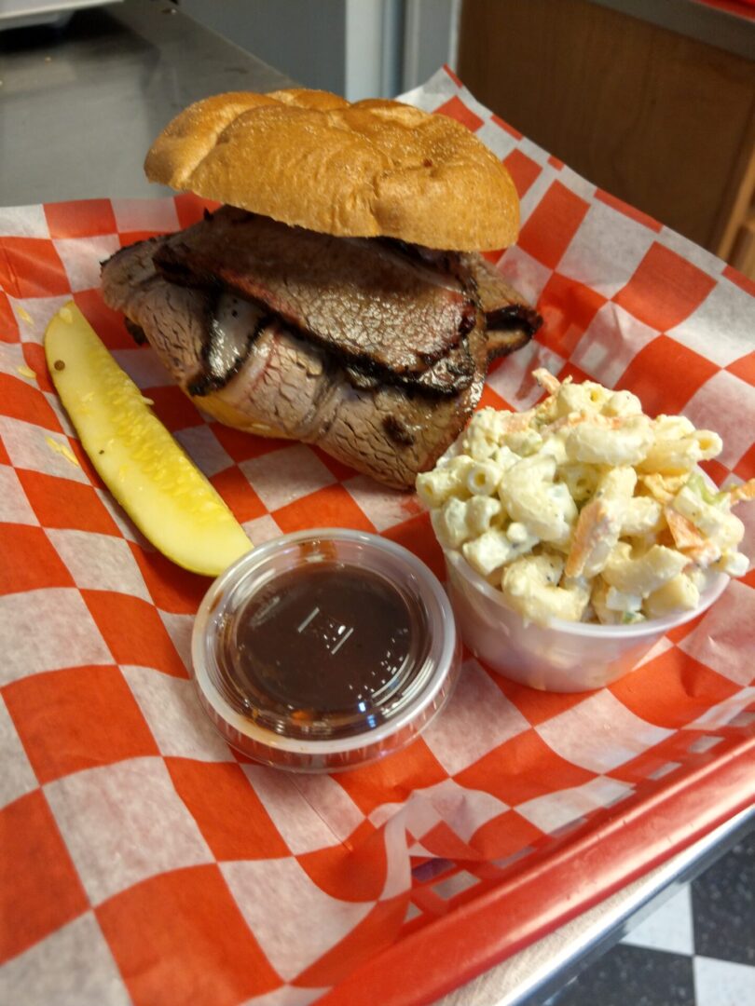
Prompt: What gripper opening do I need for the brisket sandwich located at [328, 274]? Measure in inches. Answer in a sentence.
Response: The real-world width of the brisket sandwich located at [328, 274] is close to 4.6 inches.

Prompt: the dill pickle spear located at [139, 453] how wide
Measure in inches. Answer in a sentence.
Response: To fit around the dill pickle spear located at [139, 453], the fingers should spread 0.9 inches.

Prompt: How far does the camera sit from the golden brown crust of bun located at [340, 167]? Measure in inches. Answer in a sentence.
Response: Looking through the camera, the golden brown crust of bun located at [340, 167] is about 12.3 inches away.

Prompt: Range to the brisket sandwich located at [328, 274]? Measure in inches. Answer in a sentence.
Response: Measured from the camera, the brisket sandwich located at [328, 274] is 13.0 inches away.

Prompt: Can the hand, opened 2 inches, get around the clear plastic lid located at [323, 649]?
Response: no

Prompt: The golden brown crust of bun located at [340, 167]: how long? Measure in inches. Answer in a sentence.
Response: The estimated length of the golden brown crust of bun located at [340, 167] is 4.0 inches.

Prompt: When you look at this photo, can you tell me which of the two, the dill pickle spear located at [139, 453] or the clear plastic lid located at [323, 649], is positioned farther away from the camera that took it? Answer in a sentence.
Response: Measured from the camera, the farther of the dill pickle spear located at [139, 453] and the clear plastic lid located at [323, 649] is the dill pickle spear.

